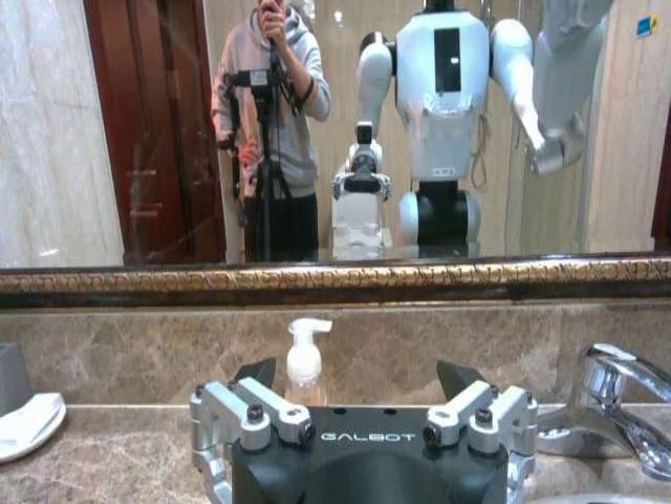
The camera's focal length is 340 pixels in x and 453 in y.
The range from the camera to pixel [141, 395] is forty-five centimetres.
In the real scene, the soap bottle at [305, 359] and pixel [331, 318] are separated by nine centimetres, point to point.
A straight line from pixel [53, 215] to pixel [195, 231] would be eighty-six centimetres long.
The distance from the camera to the soap bottle at [305, 359] is thirty-three centimetres.
The extra depth of pixel [195, 231] over pixel [53, 248] is eighty-five centimetres.
Pixel [632, 480] is at a depth of thirty-four centimetres.
Looking through the camera, pixel [331, 318] is about forty-two centimetres away.
